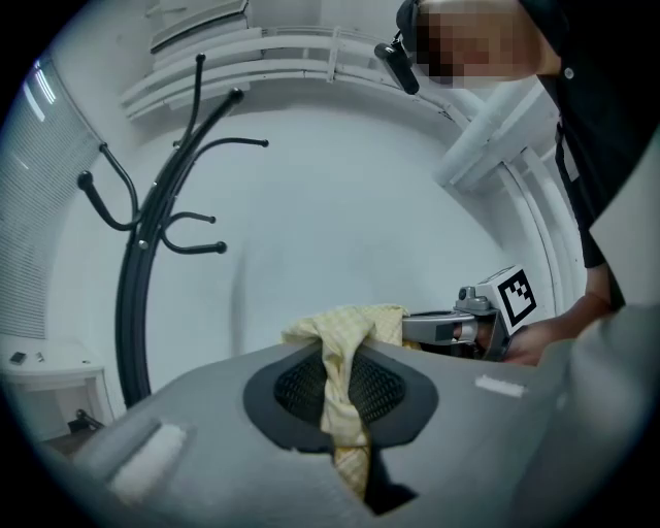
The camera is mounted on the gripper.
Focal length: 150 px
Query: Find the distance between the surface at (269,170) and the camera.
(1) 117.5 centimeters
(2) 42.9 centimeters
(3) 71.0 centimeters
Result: 3
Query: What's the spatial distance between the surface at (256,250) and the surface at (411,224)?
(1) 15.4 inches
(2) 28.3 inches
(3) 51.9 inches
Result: 2
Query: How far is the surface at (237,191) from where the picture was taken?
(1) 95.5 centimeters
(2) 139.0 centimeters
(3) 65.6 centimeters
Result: 3
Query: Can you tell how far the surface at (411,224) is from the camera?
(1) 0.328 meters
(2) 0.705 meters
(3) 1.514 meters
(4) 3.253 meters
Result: 2
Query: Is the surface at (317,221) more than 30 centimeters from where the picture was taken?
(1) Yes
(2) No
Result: 1
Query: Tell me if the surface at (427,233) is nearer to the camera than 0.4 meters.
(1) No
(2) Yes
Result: 1
